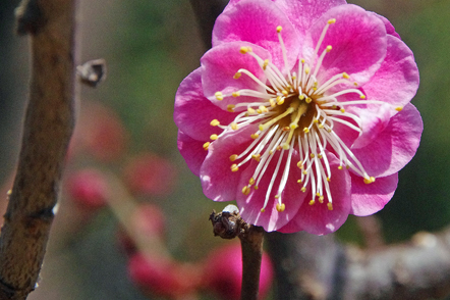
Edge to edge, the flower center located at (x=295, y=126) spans 2.0 cm.
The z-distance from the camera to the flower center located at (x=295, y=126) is 8.0 cm.
